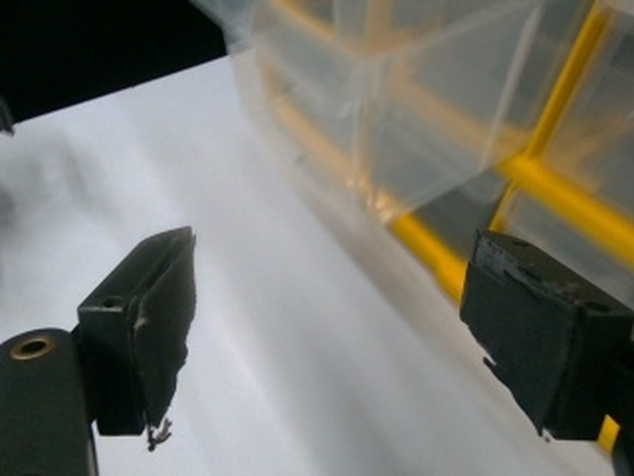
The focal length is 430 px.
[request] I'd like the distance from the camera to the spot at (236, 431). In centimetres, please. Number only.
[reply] 24
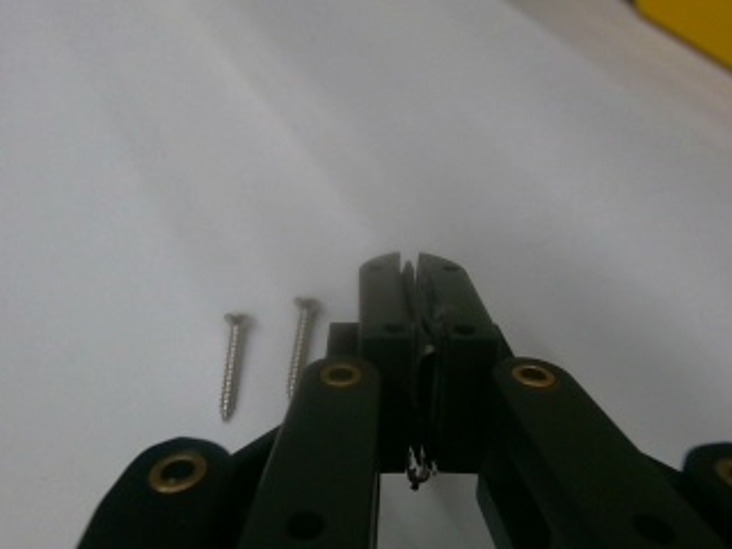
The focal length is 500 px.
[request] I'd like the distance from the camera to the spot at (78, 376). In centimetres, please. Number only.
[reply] 12
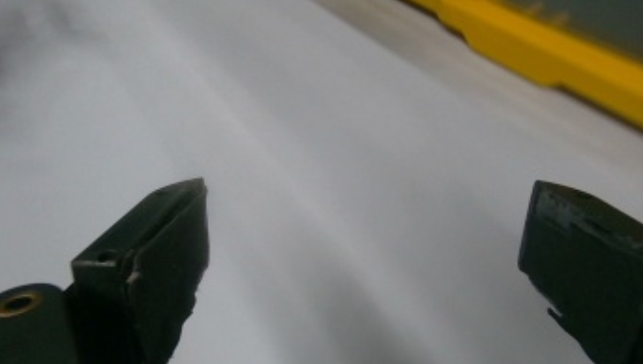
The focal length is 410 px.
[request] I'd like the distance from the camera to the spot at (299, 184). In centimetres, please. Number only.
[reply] 21
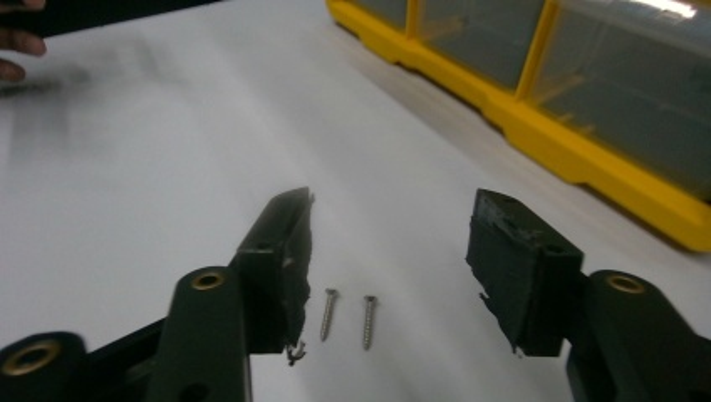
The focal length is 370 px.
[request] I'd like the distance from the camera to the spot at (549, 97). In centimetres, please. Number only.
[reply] 23
